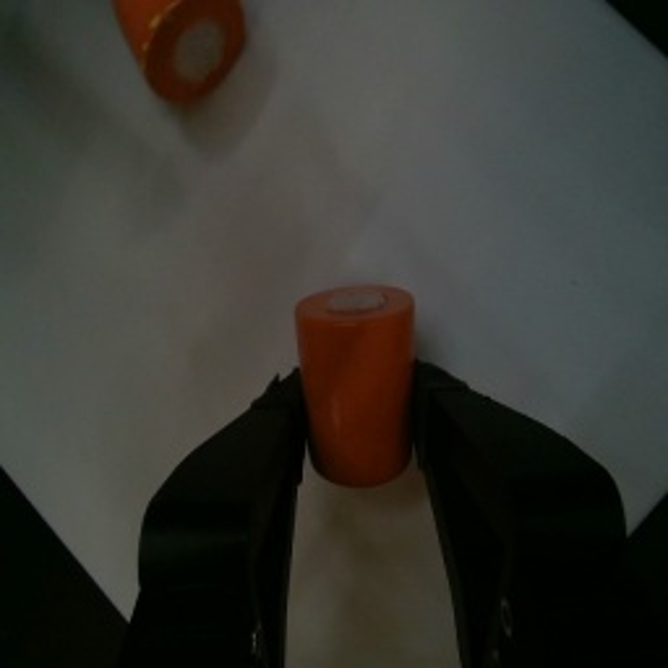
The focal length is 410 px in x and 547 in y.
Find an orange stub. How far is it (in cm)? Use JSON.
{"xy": [356, 345], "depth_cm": 10.6}
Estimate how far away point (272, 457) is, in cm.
9.0
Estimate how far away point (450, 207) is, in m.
0.14
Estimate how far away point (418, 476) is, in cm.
15.6
